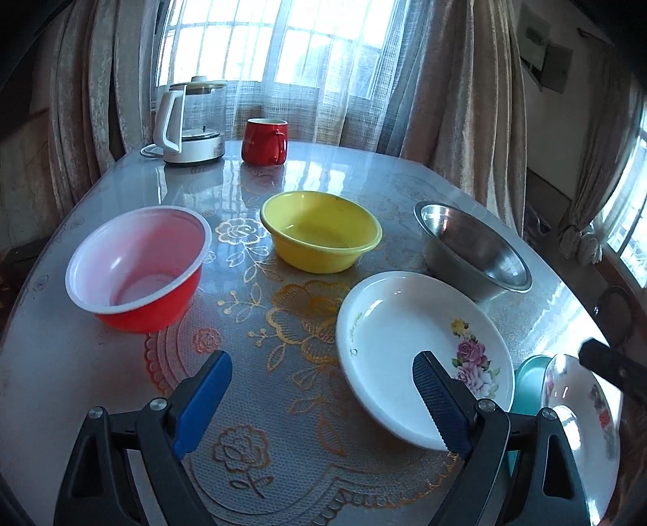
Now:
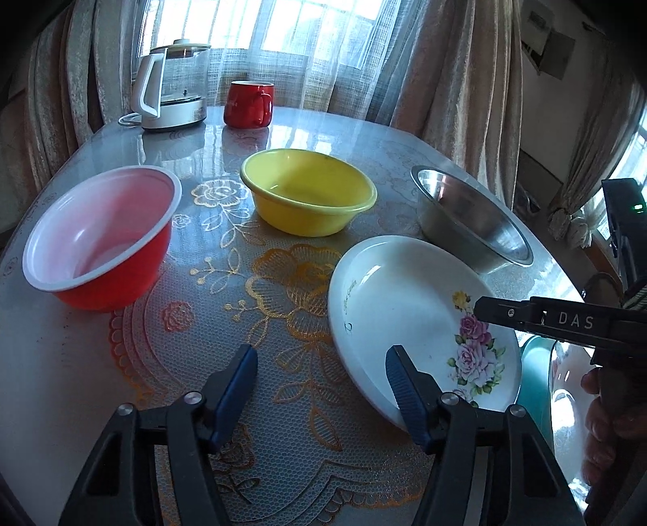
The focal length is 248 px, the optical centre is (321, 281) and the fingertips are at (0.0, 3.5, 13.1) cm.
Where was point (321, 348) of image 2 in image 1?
[330, 370]
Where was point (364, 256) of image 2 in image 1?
[369, 291]
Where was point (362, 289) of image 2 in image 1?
[367, 320]
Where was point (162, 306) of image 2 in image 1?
[193, 331]
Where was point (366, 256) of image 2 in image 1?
[370, 291]
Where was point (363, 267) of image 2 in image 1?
[368, 300]
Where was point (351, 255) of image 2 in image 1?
[357, 291]
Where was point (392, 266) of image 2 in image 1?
[395, 299]
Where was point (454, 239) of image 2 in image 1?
[454, 271]
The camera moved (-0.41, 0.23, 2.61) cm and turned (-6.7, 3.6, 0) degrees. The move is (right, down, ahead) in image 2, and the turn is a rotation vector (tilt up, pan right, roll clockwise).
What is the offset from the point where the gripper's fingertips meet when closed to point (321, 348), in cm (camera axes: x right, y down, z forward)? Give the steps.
Same point in image 1: (330, 370)
Lens distortion: too large to triangulate
Depth by eye ≈ 14.0 cm
Right of the camera = (x - centre x) · depth / focal length = (321 - 321) · 14.0 / 248 = 0.0 cm
Down from the camera = (y - centre y) · depth / focal length = (348 - 281) · 14.0 / 248 = 3.8 cm
Offset = (right, down, depth) - fingertips = (0.0, 3.8, 14.0) - (0.0, 3.5, 13.1) = (0.0, 0.3, 0.9) cm
Is that point where the fingertips would close? maybe
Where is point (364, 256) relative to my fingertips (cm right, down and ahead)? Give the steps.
Same point in image 1: (369, 291)
Lens distortion: small
Corrected for the turn = (369, 291) rotated by (6.7, -3.6, 0) degrees = (353, 262)
Disparity in x = 353 - 364 = -11 px
Pixels from centre = 353 - 321 = 32 px
Depth = (focal length · move right - pixels from centre · move ahead) / disparity = (248 · (-0.41) - 32 · 2.61) / (-11) = (-101.68 - 83.52) / (-11) = -185.2 / (-11) = 16.8 cm
Right of the camera = (x - centre x) · depth / focal length = (364 - 321) · 16.8 / 248 = 2.9 cm
Down from the camera = (y - centre y) · depth / focal length = (256 - 281) · 16.8 / 248 = -1.7 cm
Offset = (right, down, depth) - fingertips = (2.9, -1.7, 16.8) - (0.0, 3.5, 13.1) = (2.9, -5.2, 3.7) cm
Is that point where the fingertips would close? no
